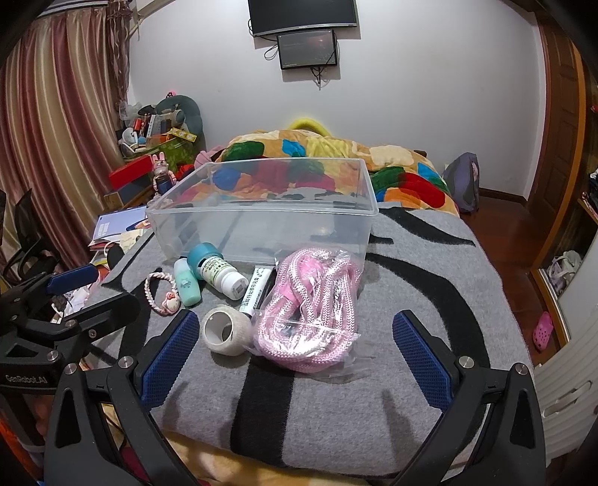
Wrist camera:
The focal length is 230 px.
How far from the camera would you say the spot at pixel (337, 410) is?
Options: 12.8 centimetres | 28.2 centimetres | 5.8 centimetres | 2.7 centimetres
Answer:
12.8 centimetres
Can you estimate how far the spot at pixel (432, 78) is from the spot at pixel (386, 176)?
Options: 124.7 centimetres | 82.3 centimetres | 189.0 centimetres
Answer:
124.7 centimetres
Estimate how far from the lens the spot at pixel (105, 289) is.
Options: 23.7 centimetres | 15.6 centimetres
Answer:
23.7 centimetres
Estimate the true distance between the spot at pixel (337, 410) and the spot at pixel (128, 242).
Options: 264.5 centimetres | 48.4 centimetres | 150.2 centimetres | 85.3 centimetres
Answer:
85.3 centimetres
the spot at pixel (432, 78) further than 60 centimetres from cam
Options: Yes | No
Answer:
Yes
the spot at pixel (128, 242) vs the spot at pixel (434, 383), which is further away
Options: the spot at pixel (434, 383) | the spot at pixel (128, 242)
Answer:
the spot at pixel (128, 242)
